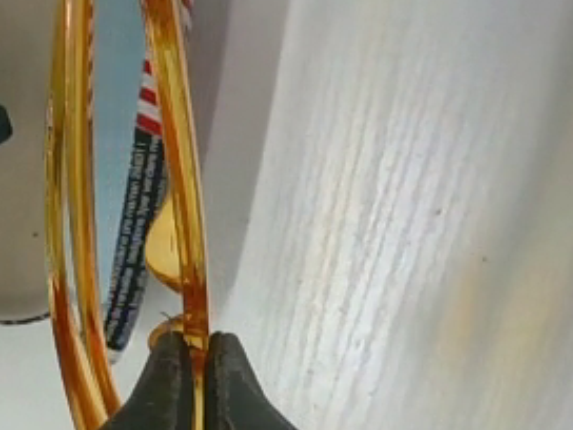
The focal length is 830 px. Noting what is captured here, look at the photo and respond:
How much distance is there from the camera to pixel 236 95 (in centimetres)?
29.2

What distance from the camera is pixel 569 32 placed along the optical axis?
0.808ft

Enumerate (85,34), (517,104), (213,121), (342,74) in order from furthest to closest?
(213,121), (342,74), (517,104), (85,34)

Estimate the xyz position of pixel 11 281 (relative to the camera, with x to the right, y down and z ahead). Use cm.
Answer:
(-9.6, 2.3, 28.0)

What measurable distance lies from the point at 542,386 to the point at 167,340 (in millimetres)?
156

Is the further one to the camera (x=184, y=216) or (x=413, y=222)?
(x=413, y=222)

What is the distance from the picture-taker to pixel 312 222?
0.28m

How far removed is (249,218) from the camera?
293 millimetres

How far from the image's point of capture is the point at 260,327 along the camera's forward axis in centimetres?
29.4

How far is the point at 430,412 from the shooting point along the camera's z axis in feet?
0.89

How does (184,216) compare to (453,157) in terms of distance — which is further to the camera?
(453,157)

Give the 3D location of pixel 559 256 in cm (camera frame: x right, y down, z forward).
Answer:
(8.0, 1.2, 25.1)

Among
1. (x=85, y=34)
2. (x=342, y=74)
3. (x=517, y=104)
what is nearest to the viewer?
(x=85, y=34)

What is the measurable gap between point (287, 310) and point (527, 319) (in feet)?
0.26

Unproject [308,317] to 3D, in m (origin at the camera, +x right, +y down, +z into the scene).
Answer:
(0.007, 0.036, 0.286)

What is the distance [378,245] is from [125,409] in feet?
0.59

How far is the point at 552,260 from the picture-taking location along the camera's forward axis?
0.25m

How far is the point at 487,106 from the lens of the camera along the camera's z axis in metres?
0.26

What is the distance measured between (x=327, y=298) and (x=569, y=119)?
0.311 ft

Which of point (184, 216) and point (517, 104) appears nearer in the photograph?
point (184, 216)

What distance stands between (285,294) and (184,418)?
0.621 feet

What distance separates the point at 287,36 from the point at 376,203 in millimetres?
64

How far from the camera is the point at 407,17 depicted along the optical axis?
26.5 centimetres
